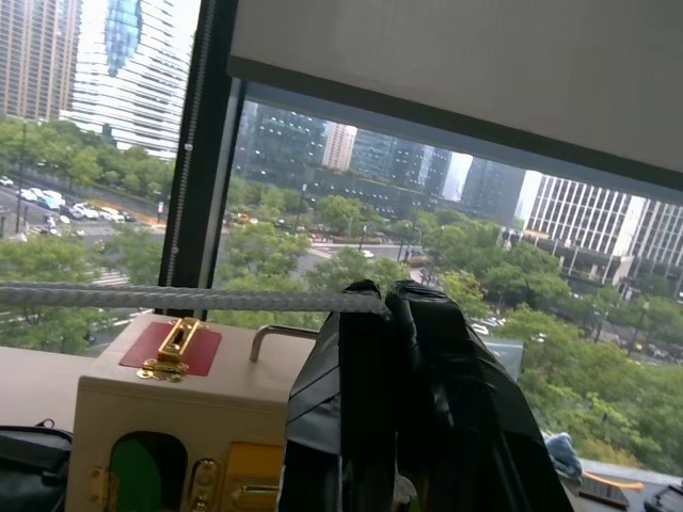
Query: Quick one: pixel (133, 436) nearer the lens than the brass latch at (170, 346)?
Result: Yes
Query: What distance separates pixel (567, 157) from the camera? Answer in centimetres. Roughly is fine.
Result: 67 centimetres
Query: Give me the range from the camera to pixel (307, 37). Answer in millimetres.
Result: 582 millimetres
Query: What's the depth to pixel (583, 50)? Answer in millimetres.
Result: 633 millimetres
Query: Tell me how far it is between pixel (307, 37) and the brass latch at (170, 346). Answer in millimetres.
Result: 466 millimetres
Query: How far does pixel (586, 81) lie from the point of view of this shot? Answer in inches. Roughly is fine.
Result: 25 inches
